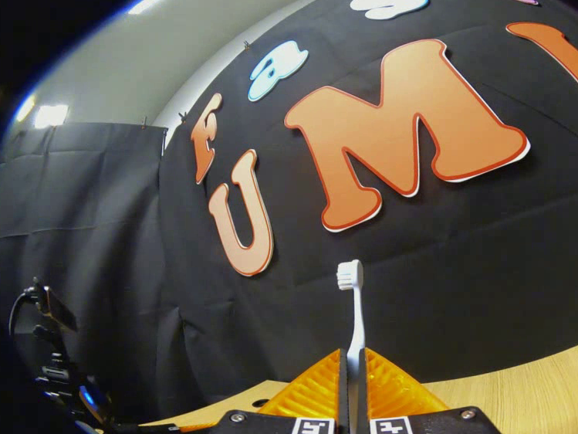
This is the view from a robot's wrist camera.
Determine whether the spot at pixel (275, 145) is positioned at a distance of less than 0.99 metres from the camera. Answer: Yes
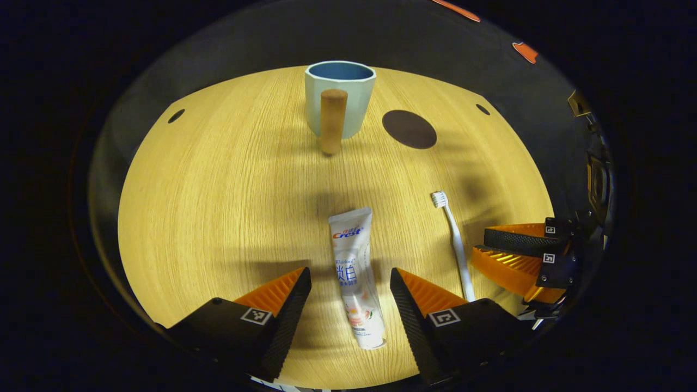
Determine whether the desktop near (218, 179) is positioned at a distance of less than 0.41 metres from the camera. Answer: Yes
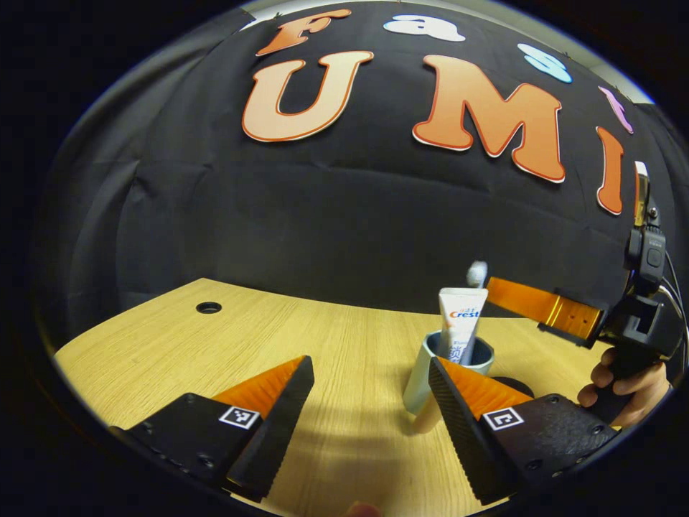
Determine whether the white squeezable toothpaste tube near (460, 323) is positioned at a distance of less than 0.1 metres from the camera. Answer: No
